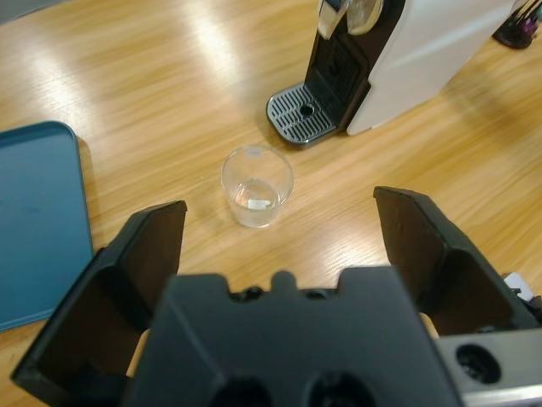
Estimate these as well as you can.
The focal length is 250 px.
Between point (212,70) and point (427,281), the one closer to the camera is point (427,281).
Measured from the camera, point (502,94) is 0.428 metres away.
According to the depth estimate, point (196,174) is 0.331 metres from the camera.
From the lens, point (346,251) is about 0.313 metres away.
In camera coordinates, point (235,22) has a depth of 0.426 metres.
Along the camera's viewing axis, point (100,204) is 0.307 metres out.
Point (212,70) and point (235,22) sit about 0.105 metres from each other.
